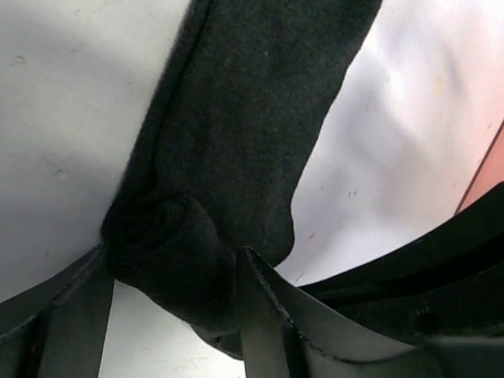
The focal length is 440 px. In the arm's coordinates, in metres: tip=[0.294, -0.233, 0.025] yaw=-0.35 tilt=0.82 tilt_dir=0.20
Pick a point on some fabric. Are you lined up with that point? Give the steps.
Fabric: at (286, 4)
Where the gripper would land, going straight down: (172, 253)
Offset right in the picture ≈ 0.063 m
Offset up in the picture ≈ 0.076 m
Picture right, in the arm's axes = (cos(yaw), sin(yaw)) = (cos(-0.35), sin(-0.35)) = (0.939, -0.343)
Picture up, in the arm's axes = (-sin(yaw), cos(yaw)) = (0.343, 0.939)
Move = offset right * picture right + offset up * picture up = 0.063 * (0.939, -0.343) + 0.076 * (0.343, 0.939) = (0.085, 0.050) m
Target = tip + move = (0.294, -0.233) + (0.085, 0.050) = (0.379, -0.183) m
Length of the move = sqrt(0.085^2 + 0.050^2) = 0.099 m
Lined up (within 0.02 m)? 0.099 >= 0.02, so no
